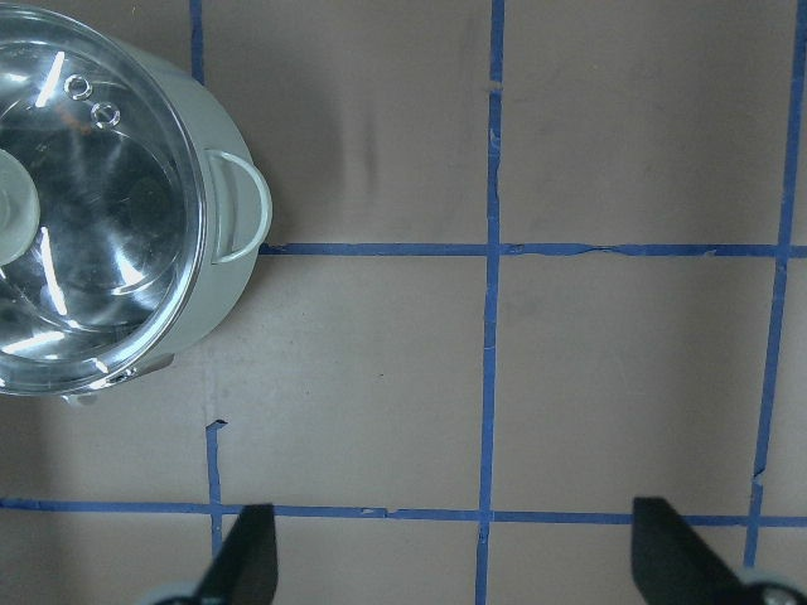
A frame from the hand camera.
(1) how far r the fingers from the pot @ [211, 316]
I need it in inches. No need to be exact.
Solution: ~13 in
